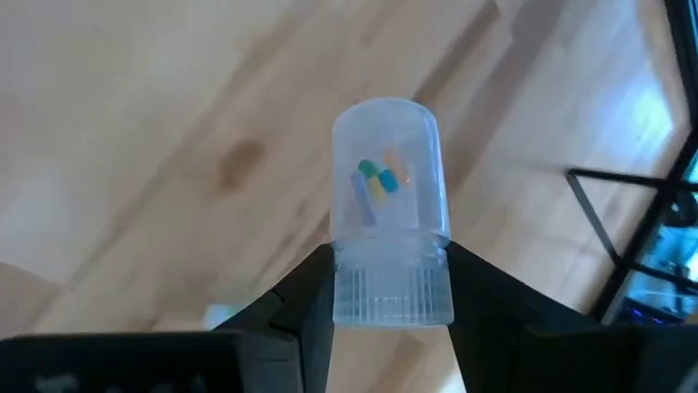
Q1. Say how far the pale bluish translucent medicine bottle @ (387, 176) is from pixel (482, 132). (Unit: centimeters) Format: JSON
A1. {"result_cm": 22.3}

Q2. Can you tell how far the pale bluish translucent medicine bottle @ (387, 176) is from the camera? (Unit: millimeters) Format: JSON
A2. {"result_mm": 102}

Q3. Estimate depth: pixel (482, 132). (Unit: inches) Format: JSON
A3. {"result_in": 11.7}

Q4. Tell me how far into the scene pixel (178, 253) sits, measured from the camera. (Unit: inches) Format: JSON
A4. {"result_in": 7.6}

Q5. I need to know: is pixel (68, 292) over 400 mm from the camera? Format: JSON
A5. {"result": false}

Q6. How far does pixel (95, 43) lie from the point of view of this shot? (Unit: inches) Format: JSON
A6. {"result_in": 6.2}

